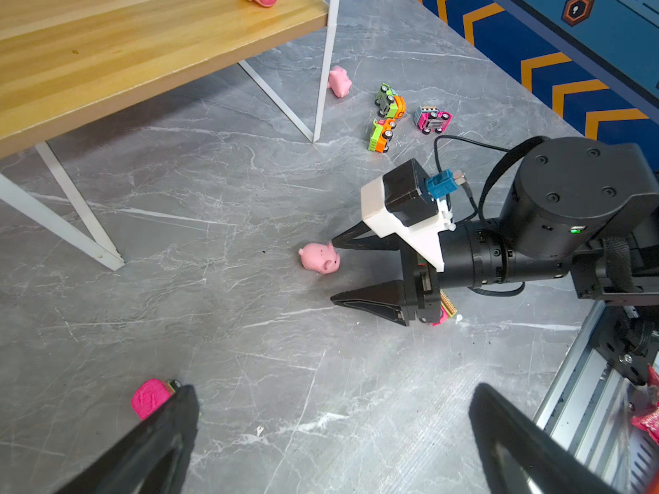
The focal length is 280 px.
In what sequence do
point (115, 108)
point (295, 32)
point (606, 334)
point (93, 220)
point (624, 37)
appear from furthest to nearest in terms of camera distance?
point (624, 37)
point (606, 334)
point (93, 220)
point (295, 32)
point (115, 108)

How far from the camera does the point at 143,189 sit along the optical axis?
1.112 feet

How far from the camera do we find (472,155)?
17.56 inches

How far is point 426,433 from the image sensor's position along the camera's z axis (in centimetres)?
28.5

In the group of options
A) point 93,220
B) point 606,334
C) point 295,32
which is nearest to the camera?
point 295,32

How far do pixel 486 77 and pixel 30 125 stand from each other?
2.163 ft

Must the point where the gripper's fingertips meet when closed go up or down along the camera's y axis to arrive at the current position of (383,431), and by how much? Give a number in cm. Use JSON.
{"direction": "down", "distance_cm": 12.4}

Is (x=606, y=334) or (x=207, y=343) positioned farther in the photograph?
(x=606, y=334)

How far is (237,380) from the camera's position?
27.8 centimetres

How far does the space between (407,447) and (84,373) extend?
314 millimetres

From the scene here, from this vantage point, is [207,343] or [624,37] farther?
[624,37]

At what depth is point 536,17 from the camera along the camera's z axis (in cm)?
52.4

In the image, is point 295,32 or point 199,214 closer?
point 295,32

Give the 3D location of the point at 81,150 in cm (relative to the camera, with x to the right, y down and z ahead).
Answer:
(-30.5, -11.2, 34.6)

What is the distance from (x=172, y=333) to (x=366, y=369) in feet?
0.666

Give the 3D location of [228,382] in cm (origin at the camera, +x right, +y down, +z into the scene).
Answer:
(-9.8, 12.4, 27.7)

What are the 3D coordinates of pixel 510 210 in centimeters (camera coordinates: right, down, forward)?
(13.1, -2.5, 19.7)

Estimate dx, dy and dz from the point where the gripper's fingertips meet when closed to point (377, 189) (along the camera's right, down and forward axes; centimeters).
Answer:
(3.3, -8.8, 10.2)

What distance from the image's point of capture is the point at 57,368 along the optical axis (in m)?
0.261

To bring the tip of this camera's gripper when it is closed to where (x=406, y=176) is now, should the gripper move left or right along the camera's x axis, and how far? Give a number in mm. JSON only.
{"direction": "right", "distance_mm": 52}

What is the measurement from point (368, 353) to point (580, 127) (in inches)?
25.40

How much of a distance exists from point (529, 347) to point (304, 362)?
0.905 ft

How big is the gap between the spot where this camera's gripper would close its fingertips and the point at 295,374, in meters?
0.210

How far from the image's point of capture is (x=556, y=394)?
32.1 cm

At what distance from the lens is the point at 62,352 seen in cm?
26.6

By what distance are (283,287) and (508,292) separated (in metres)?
0.285

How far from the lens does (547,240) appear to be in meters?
0.182
